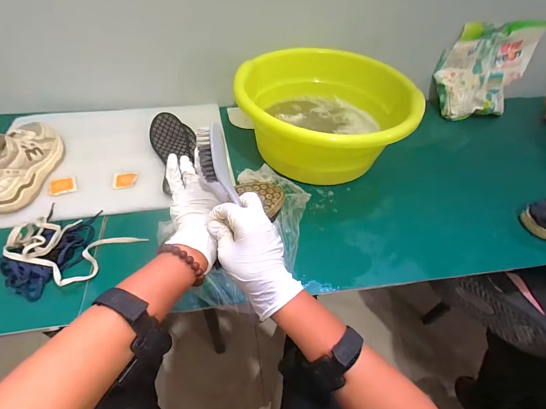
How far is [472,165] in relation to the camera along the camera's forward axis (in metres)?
0.871

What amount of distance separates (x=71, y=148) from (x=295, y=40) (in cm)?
75.1

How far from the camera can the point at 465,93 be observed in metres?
0.832

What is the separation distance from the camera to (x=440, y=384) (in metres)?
1.013

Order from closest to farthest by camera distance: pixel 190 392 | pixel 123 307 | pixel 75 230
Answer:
pixel 123 307 < pixel 75 230 < pixel 190 392

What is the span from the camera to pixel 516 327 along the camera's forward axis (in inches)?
22.24

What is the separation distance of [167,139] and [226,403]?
0.914m

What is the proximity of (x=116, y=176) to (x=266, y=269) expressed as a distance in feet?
1.517

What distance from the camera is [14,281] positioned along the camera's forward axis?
1.451ft

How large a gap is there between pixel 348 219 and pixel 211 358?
791 millimetres

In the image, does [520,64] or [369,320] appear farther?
[369,320]

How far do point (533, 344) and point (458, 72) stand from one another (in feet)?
2.398

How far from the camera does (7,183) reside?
516 mm

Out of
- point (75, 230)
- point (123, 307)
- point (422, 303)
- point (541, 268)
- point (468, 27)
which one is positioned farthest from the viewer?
point (422, 303)

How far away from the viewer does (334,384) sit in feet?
1.004

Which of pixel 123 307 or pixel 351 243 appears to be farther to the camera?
pixel 351 243

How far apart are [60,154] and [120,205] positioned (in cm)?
21.0

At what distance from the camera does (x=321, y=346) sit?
1.014 feet

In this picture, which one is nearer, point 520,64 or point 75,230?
point 75,230

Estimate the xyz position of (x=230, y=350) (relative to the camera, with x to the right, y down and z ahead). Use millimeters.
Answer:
(-158, 548, 1048)

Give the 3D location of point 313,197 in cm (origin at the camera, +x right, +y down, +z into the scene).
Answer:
(8.7, -1.3, 61.8)

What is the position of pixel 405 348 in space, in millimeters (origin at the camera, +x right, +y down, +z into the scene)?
(517, 567, 1103)

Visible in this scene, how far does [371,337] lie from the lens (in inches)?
42.69
